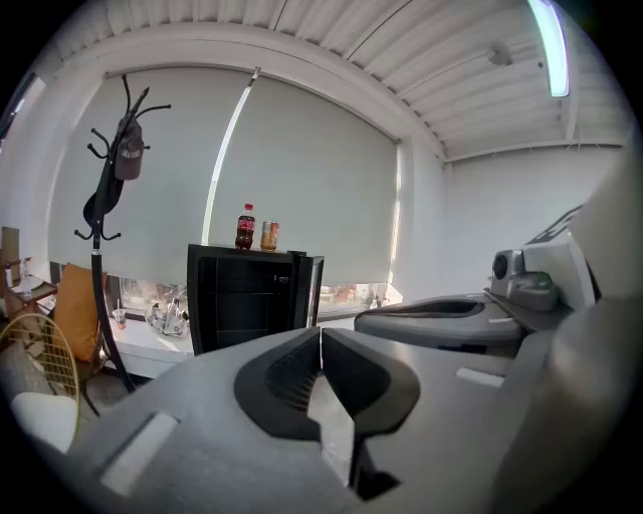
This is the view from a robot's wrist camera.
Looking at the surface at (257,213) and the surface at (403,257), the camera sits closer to the surface at (257,213).
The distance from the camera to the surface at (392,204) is 1.59 metres.
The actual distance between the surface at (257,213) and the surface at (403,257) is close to 1.49 metres.
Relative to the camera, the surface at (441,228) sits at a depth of 1.86 metres.
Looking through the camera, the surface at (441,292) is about 1.97 metres away.
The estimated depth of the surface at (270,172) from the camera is 0.98 metres.
